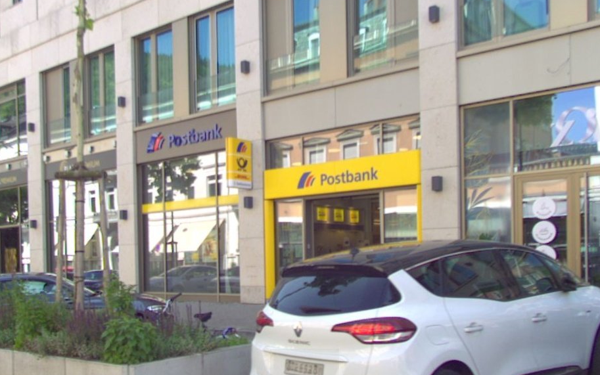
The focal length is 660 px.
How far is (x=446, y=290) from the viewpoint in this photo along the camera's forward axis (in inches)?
203

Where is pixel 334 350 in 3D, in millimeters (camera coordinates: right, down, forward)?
(258, 1173, 4830)

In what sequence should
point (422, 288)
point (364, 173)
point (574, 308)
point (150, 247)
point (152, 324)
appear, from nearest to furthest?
point (422, 288)
point (574, 308)
point (152, 324)
point (364, 173)
point (150, 247)

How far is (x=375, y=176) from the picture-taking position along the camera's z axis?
14.4 m

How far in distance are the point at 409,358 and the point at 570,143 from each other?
8993 mm

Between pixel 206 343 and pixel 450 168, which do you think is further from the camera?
pixel 450 168

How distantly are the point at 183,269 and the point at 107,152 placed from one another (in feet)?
14.3

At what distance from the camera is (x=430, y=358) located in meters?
4.68

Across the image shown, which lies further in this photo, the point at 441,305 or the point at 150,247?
the point at 150,247

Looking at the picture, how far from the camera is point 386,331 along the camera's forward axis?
475cm

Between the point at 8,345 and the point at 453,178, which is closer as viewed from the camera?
the point at 8,345

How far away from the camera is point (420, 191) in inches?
544

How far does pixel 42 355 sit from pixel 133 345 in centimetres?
116

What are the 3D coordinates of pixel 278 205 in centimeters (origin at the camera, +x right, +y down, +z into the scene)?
(-55, 44, 1643)

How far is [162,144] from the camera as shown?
1852 cm

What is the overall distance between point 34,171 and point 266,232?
1052 cm

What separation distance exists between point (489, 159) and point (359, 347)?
929 cm

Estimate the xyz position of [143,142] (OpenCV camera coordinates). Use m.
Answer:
(-4.55, -1.29, 18.98)

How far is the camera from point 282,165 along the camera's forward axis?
16930mm

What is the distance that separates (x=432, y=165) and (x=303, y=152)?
11.1 ft

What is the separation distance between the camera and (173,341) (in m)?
6.32

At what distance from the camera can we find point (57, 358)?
245 inches

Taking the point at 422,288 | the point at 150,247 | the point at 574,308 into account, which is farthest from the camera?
the point at 150,247
